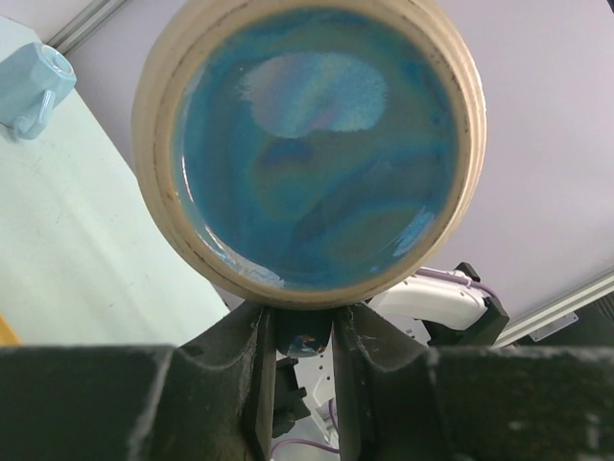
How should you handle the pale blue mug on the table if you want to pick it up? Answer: Grip it gently by its handle or body and lift slowly so it doesn't roll or knock against anything.
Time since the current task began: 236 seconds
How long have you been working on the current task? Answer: 236 seconds
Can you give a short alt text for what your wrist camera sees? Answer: A robot gripper holds up a glossy object with a round blue face and cream rim, with a pale table and another robot arm behind it.
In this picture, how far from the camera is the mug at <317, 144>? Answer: 9.3 cm
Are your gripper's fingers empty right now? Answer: No, they are holding a glossy object with a round blue face and a cream rim.
